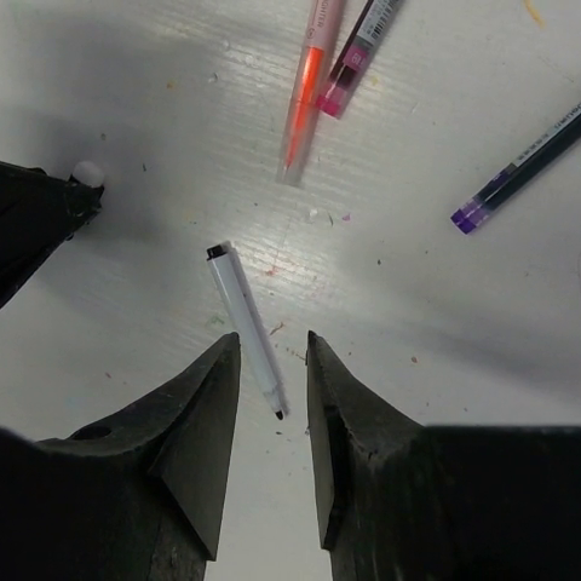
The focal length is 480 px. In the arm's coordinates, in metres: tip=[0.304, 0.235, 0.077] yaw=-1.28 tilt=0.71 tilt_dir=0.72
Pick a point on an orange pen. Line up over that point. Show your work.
Orange pen: at (310, 91)
Where the gripper would land: (327, 295)
Error right in the picture ≈ -0.006 m
Error up in the picture ≈ 0.084 m
Picture right, in the arm's axes = (cos(yaw), sin(yaw)) = (cos(-1.28), sin(-1.28)) = (0.287, -0.958)
Picture up, in the arm's axes = (-sin(yaw), cos(yaw)) = (0.958, 0.287)
Move = error right × picture right + error up × picture up = -0.006 × (0.287, -0.958) + 0.084 × (0.958, 0.287) = (0.079, 0.030) m
Target = tip + move = (0.304, 0.235) + (0.079, 0.030) = (0.383, 0.265) m
Length of the move = √(0.079² + 0.030²) = 0.085 m
Already lined up (within 0.02 m)? 0.085 ≥ 0.02, so no
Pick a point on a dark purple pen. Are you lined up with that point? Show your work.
Dark purple pen: at (563, 121)
Where the gripper would land: (327, 295)
Error right in the picture ≈ 0.084 m
Error up in the picture ≈ 0.071 m
Picture right, in the arm's axes = (cos(yaw), sin(yaw)) = (cos(-1.28), sin(-1.28)) = (0.287, -0.958)
Picture up, in the arm's axes = (-sin(yaw), cos(yaw)) = (0.958, 0.287)
Move = error right × picture right + error up × picture up = 0.084 × (0.287, -0.958) + 0.071 × (0.958, 0.287) = (0.092, -0.060) m
Target = tip + move = (0.304, 0.235) + (0.092, -0.060) = (0.396, 0.175) m
Length of the move = √(0.092² + (-0.060)²) = 0.110 m
Lined up (within 0.02 m)? 0.110 ≥ 0.02, so no
